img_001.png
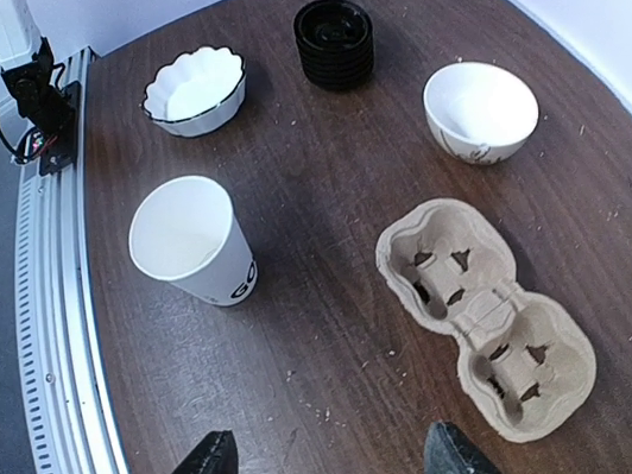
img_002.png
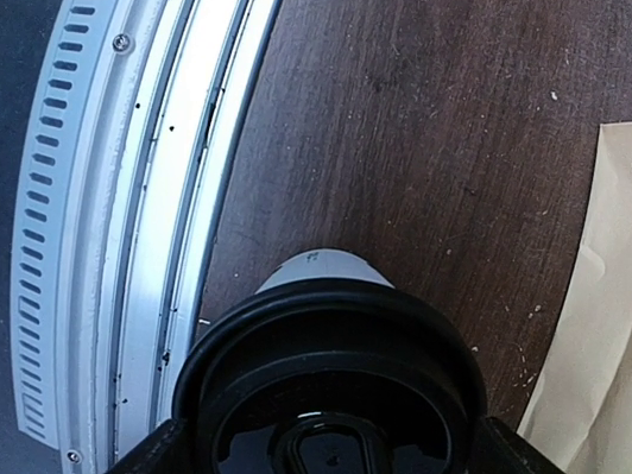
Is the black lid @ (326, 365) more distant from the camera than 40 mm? Yep.
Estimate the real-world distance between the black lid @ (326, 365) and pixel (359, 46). Approx. 159 mm.
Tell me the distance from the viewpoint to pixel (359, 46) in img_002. Approx. 184 mm.
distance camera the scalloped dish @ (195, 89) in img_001 Approx. 504 mm.
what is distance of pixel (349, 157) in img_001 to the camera Approx. 427 mm.
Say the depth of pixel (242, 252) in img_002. Approx. 203 mm.
